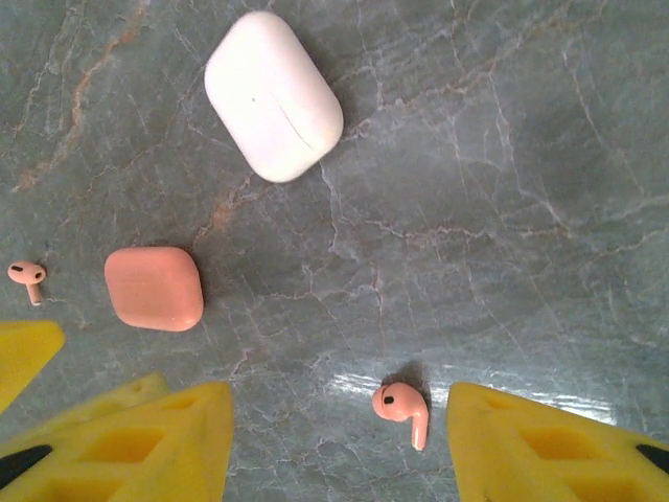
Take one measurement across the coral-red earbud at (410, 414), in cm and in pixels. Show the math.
True size: about 2.7 cm
Endpoints: (380, 387), (428, 430)
Size in the image = sqrt((428 - 380)^2 + (430 - 387)^2) = 64 px
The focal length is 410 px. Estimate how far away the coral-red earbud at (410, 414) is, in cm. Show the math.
Depth = focal length * true size / size in the image = 410 * 2.7 / 64 = 17.3 cm
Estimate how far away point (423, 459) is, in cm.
18.1
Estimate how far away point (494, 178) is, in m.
0.141
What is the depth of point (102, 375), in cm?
28.4
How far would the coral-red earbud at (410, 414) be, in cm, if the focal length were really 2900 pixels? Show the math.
Depth = focal length * true size / size in the image = 2900 * 2.7 / 64 = 122.3 cm
